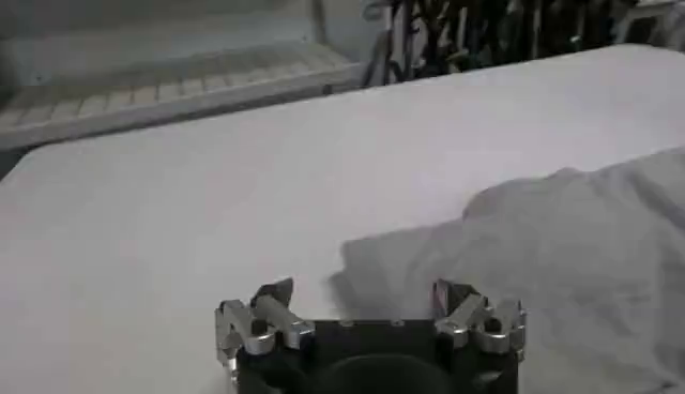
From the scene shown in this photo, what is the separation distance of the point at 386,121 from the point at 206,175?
0.262 metres

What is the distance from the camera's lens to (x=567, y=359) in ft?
0.717

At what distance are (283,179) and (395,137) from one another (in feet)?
0.546

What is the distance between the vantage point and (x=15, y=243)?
1.117 ft

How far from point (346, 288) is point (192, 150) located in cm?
32.4

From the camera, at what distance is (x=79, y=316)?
26.7cm

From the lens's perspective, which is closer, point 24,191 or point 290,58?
point 24,191

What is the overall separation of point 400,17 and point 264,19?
0.445 meters

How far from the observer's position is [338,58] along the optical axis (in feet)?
3.498

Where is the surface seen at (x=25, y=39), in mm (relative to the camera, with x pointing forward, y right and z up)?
(955, -862, 440)

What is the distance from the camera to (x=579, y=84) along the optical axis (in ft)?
1.978

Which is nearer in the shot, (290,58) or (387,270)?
(387,270)

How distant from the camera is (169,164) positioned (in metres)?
0.454

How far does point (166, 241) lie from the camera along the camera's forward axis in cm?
33.2

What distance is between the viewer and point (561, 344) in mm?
227

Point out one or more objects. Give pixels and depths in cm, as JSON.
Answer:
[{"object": "shirt", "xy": [578, 246], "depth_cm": 29.7}]

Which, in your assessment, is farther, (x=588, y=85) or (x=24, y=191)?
(x=588, y=85)

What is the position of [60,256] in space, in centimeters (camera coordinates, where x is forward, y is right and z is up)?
(32.3, -26.1, -5.0)
